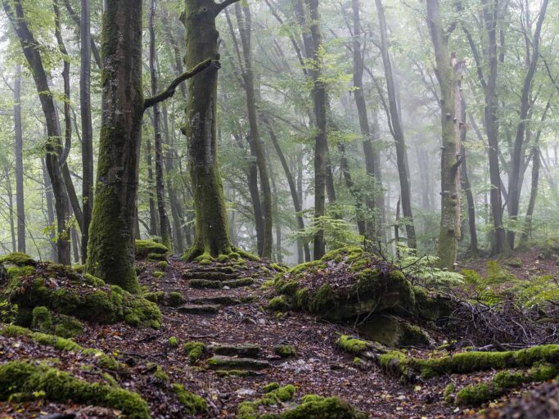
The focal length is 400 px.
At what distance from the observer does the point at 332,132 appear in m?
14.1

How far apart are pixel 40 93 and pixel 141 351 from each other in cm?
753

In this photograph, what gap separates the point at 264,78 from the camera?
891 inches

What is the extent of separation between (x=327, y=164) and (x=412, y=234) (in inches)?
184

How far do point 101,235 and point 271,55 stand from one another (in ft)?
62.2

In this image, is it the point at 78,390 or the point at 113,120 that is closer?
the point at 78,390

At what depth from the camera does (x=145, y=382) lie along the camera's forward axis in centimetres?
358

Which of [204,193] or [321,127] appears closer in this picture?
[204,193]

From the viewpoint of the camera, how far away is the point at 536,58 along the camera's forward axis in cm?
1669

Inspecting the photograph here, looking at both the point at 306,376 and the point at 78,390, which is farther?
the point at 306,376

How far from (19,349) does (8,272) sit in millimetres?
2343

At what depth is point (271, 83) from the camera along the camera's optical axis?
64.0 feet

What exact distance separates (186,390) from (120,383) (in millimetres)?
634

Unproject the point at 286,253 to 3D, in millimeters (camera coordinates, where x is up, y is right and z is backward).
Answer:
(-2301, 377, -21238)

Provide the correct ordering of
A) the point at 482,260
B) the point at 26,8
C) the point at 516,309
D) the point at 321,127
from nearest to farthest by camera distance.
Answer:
the point at 516,309 < the point at 26,8 < the point at 321,127 < the point at 482,260

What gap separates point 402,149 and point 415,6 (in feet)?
25.1

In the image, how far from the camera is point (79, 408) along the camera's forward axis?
2777 millimetres

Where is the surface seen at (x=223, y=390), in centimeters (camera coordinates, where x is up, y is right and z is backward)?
(-197, -62, -438)

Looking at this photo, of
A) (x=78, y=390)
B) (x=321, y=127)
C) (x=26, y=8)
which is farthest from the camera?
(x=321, y=127)

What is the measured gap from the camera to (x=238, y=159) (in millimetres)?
16818

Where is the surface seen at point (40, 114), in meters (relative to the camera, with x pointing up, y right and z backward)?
(5.27, -13.34, -22.15)

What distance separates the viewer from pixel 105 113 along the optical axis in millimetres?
6428

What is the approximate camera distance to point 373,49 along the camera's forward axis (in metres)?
27.4
